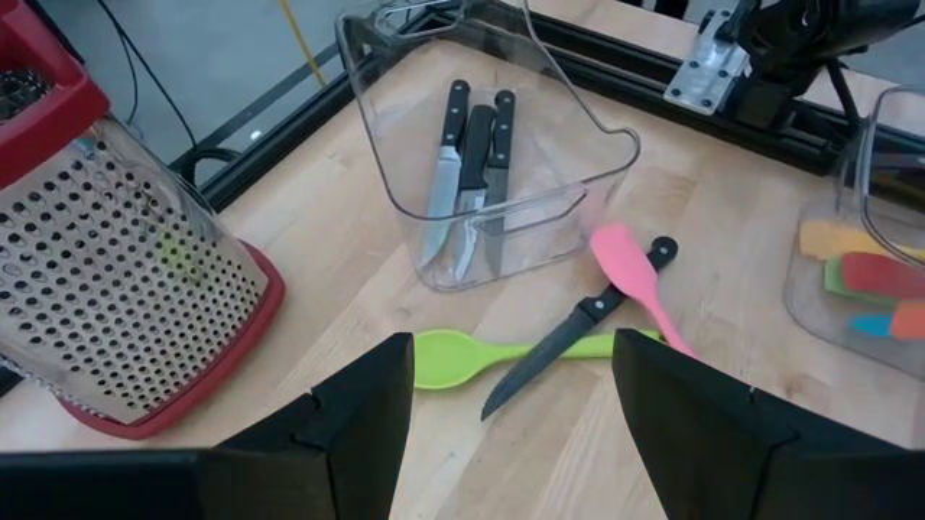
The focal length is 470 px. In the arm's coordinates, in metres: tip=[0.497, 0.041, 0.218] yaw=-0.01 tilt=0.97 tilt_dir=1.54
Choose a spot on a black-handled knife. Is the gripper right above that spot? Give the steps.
Black-handled knife: pixel (593, 309)
Going straight down, the gripper lands at: (474, 502)
Offset right in the image ≈ 0.087 m
Offset up in the image ≈ 0.123 m
Image right, in the arm's axes = (cos(yaw), sin(yaw)) = (cos(-0.01), sin(-0.01)) = (1.000, -0.010)
Image up, in the arm's axes = (-sin(yaw), cos(yaw)) = (0.010, 1.000)
Move = offset right * image right + offset up * image up = 0.087 * (1.000, -0.010) + 0.123 * (0.010, 1.000) = (0.088, 0.122) m
Target = tip + move = (0.497, 0.041) + (0.088, 0.122) = (0.585, 0.163) m
Distance to move = sqrt(0.088^2 + 0.122^2) = 0.150 m
Lined up (within 0.02 m)? 0.150 >= 0.02, so no
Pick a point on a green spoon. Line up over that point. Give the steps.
Green spoon: pixel (454, 356)
Going straight down, the gripper lands at: (474, 502)
Offset right in the image ≈ -0.014 m
Offset up in the image ≈ 0.091 m
Image right, in the arm's axes = (cos(yaw), sin(yaw)) = (cos(-0.01), sin(-0.01)) = (1.000, -0.010)
Image up, in the arm's axes = (-sin(yaw), cos(yaw)) = (0.010, 1.000)
Move = offset right * image right + offset up * image up = -0.014 * (1.000, -0.010) + 0.091 * (0.010, 1.000) = (-0.013, 0.091) m
Target = tip + move = (0.497, 0.041) + (-0.013, 0.091) = (0.484, 0.132) m
Distance to move = sqrt((-0.013)^2 + 0.091^2) = 0.092 m
Lined up to begin with (within 0.02 m)? 0.092 >= 0.02, so no
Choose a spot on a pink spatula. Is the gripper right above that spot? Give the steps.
Pink spatula: pixel (625, 265)
Going straight down, the gripper lands at: (474, 502)
Offset right in the image ≈ 0.113 m
Offset up in the image ≈ 0.156 m
Image right, in the arm's axes = (cos(yaw), sin(yaw)) = (cos(-0.01), sin(-0.01)) = (1.000, -0.010)
Image up, in the arm's axes = (-sin(yaw), cos(yaw)) = (0.010, 1.000)
Move = offset right * image right + offset up * image up = 0.113 * (1.000, -0.010) + 0.156 * (0.010, 1.000) = (0.115, 0.155) m
Target = tip + move = (0.497, 0.041) + (0.115, 0.155) = (0.612, 0.196) m
Distance to move = sqrt(0.115^2 + 0.155^2) = 0.193 m
Lined up (within 0.02 m)? 0.193 >= 0.02, so no
